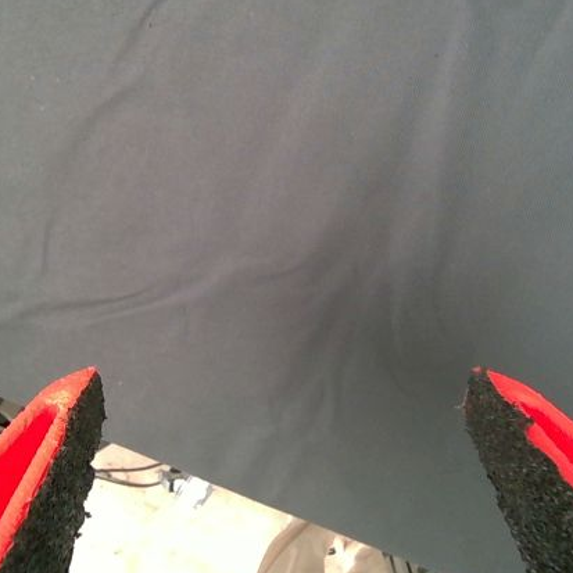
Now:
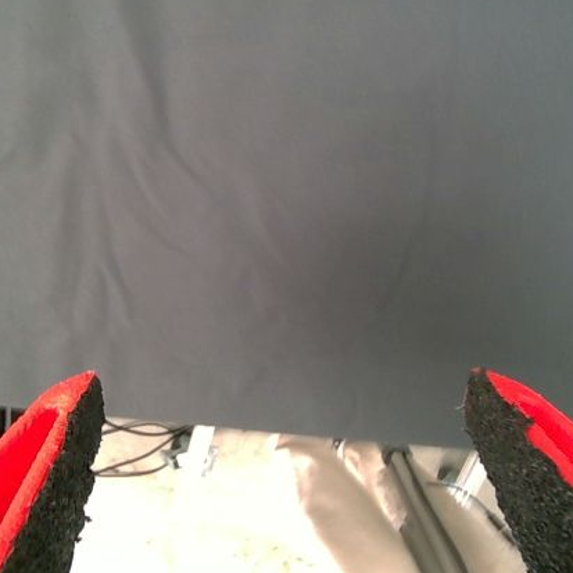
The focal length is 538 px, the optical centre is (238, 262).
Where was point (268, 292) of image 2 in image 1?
[464, 440]
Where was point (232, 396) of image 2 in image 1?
[393, 518]
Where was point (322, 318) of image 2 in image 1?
hidden
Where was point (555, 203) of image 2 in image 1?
out of view
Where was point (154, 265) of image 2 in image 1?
[374, 391]
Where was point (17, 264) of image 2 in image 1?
[254, 356]
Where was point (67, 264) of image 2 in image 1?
[298, 368]
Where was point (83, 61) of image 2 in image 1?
[389, 209]
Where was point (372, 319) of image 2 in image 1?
hidden
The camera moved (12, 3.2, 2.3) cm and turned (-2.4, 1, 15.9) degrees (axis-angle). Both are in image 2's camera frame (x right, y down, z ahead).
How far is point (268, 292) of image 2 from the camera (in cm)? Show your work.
Match in image 1: (464, 440)
Lens distortion: small
Corrected for the turn = (464, 440) rotated by (2.4, -1, -15.9) degrees = (487, 349)
Parallax in x = 487 - 268 = 219 px
Pixels from centre = 487 - 238 = 249 px
Depth = (focal length * move right - pixels from centre * move ahead) / parallax = (538 * 12 - 249 * 2.3) / 219 = (6456 - 572.7) / 219 = 5883.3 / 219 = 26.9 cm
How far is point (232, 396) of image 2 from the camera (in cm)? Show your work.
Match in image 1: (393, 518)
Lens distortion: small
Corrected for the turn = (393, 518) rotated by (2.4, -1, -15.9) degrees = (440, 440)
Parallax in x = 440 - 232 = 208 px
Pixels from centre = 440 - 238 = 202 px
Depth = (focal length * move right - pixels from centre * move ahead) / parallax = (538 * 12 - 202 * 2.3) / 208 = (6456 - 464.6) / 208 = 5991.4 / 208 = 28.8 cm
